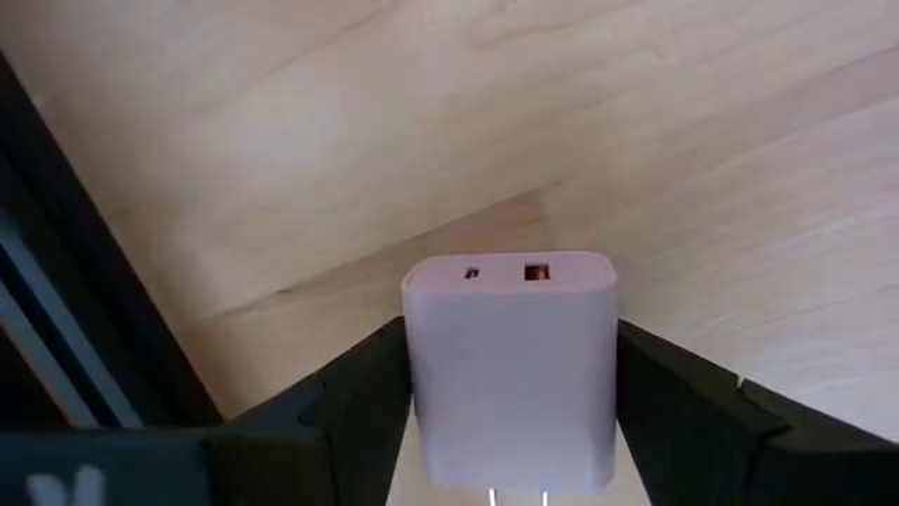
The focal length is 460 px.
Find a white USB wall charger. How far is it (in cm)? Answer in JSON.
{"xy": [513, 368], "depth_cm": 8.7}
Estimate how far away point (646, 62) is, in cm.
9.1
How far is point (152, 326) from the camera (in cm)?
12.3
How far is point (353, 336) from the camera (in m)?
0.12
